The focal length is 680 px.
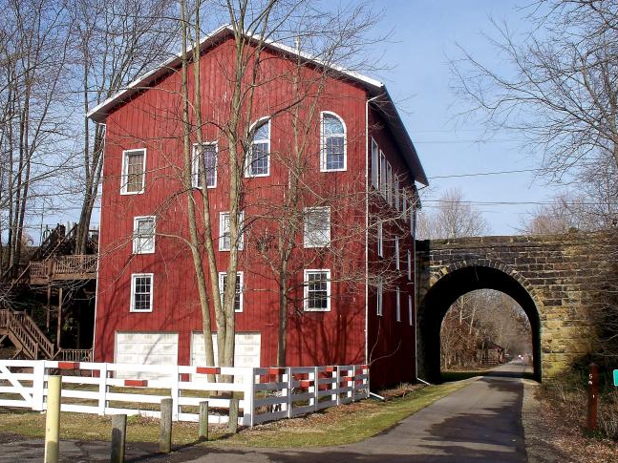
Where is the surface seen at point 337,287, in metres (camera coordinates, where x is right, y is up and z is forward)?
(0.93, -1.82, 22.04)

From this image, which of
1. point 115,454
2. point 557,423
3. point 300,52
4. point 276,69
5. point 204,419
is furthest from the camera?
point 276,69

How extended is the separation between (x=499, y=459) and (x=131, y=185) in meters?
16.0

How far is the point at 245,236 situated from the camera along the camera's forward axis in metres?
19.4

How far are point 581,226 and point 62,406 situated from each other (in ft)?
55.4

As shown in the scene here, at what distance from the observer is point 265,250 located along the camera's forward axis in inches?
779

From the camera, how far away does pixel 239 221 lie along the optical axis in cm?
1645

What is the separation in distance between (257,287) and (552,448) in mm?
12721

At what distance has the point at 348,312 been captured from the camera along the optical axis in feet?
72.0

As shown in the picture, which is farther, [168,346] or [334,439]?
[168,346]

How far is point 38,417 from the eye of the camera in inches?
542

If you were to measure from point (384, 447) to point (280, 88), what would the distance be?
48.3ft

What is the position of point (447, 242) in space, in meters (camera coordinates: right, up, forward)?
(6.26, -0.47, 30.87)

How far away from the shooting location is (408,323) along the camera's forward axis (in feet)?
98.6

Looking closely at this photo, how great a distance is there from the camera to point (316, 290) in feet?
72.8

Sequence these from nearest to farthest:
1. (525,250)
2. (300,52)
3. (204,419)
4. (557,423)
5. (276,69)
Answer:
(204,419) < (557,423) < (300,52) < (276,69) < (525,250)

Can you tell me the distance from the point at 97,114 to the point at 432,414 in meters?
17.2

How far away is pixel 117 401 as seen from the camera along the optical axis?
54.2 ft

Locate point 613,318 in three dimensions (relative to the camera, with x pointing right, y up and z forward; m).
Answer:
(10.11, -2.89, 22.74)

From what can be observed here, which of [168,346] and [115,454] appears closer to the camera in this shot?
[115,454]

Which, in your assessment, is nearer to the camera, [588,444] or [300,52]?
[588,444]

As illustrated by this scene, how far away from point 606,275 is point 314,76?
9.38 meters

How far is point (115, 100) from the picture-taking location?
25342mm
